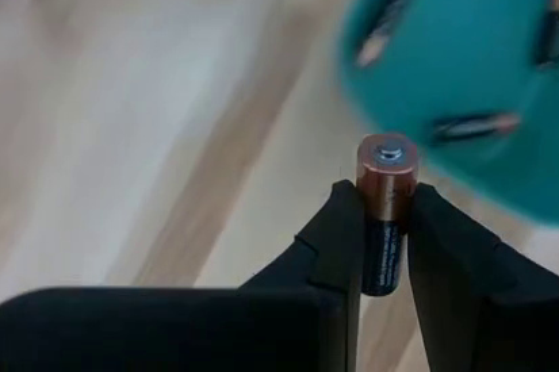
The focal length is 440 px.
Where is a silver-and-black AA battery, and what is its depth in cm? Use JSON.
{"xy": [387, 157], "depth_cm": 9.3}
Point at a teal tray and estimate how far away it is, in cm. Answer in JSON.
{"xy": [454, 69], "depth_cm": 25.4}
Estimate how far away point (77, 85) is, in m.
0.214
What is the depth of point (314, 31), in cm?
23.7
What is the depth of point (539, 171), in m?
0.232
